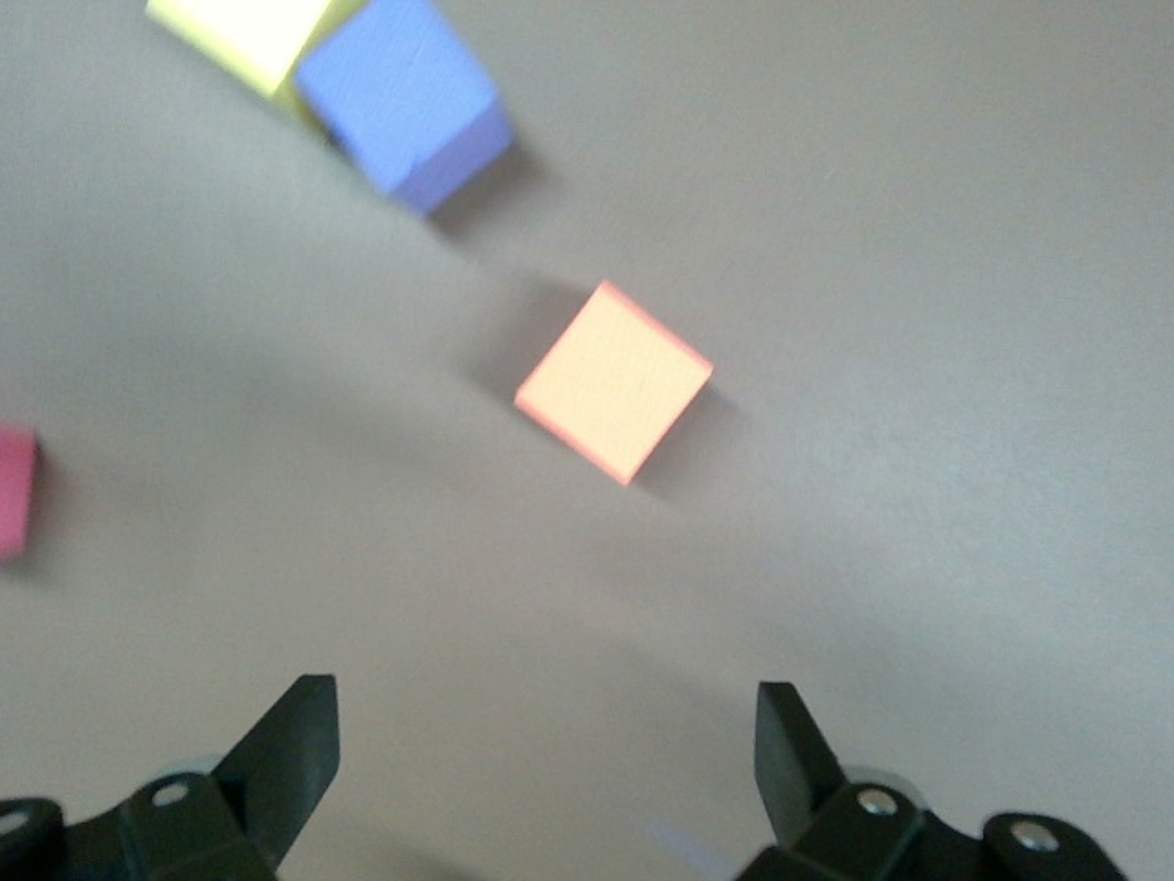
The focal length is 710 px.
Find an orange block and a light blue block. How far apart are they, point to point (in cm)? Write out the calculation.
Orange block: pixel (617, 377), depth ~ 29.5 cm
Light blue block: pixel (397, 90), depth ~ 28.0 cm
Offset across the image ~ 14.2 cm
Depth offset = 29.5 - 28.0 = 1.5 cm
Straight-line distance = sqrt(offset across the image**2 + depth offset**2) = sqrt(14.2**2 + 1.5**2) = 14.3 cm
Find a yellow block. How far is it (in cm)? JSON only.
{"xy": [259, 37], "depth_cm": 27.7}
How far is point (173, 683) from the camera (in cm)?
37.2
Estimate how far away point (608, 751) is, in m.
0.38
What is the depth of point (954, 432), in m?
0.36
